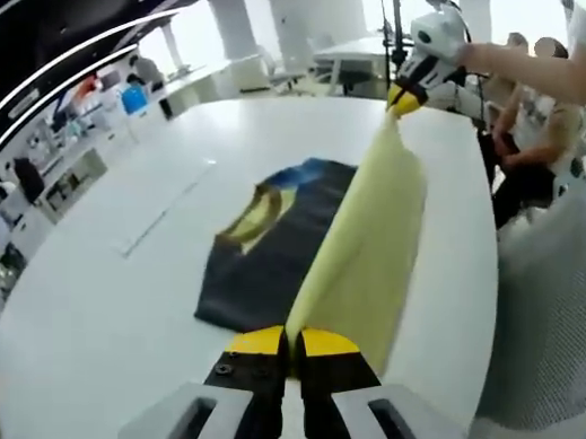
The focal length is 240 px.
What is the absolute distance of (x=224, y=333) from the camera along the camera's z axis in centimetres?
24.9

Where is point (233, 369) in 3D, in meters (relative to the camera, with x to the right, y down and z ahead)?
(-0.021, 0.053, 0.071)

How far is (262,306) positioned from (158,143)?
2.639 ft

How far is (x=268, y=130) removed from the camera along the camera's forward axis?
61.2 centimetres

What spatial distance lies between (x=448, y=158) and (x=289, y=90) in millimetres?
3052

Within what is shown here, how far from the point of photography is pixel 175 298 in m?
0.295

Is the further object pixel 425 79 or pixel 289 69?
pixel 289 69

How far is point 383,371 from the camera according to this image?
18.8cm

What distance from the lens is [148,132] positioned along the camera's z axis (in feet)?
6.510

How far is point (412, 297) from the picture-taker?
0.237 meters

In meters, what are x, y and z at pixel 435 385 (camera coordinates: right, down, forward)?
(0.141, 0.161, 0.162)

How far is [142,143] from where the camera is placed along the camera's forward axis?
861 millimetres

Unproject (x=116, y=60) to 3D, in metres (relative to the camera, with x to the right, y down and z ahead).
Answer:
(-3.995, -3.713, 3.431)

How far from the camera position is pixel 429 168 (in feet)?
1.268

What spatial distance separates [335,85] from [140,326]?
7.606 ft

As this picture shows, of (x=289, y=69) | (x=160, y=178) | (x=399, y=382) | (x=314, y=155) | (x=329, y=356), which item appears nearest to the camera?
(x=329, y=356)

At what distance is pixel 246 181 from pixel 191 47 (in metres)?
5.471

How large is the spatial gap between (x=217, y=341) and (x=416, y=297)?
0.234 meters

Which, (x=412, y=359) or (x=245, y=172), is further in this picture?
(x=245, y=172)

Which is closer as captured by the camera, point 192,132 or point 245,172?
point 245,172

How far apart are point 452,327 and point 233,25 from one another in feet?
15.673

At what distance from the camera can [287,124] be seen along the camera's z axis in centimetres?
61.5

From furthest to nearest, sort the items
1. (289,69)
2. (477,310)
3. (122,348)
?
1. (289,69)
2. (122,348)
3. (477,310)
